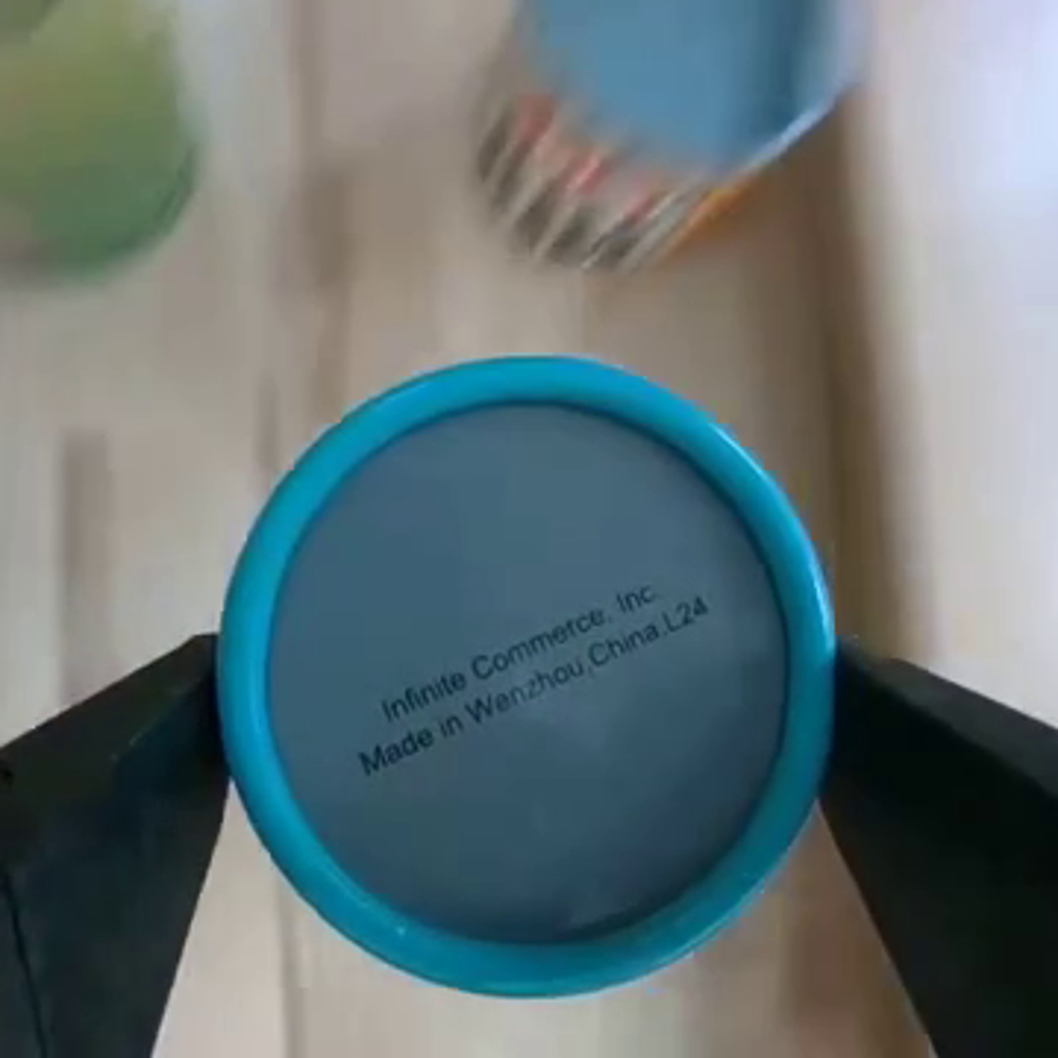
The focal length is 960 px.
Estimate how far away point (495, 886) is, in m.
0.091
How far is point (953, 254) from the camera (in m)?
0.205
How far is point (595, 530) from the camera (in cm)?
9.7
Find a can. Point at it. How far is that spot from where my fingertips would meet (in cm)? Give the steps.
Where the fingertips would meet: pixel (542, 683), depth ≈ 10.9 cm
Can: pixel (527, 648), depth ≈ 9.5 cm
Ahead = object depth − fingertip depth = 9.5 − 10.9 = -1.4 cm
Right of the fingertips ≈ -0.3 cm
Down from the fingertips ≈ -0.6 cm
Total distance = √(ahead² + right² + down²) = √((-1.4)² + (-0.3)² + (-0.6)²) = 1.6 cm
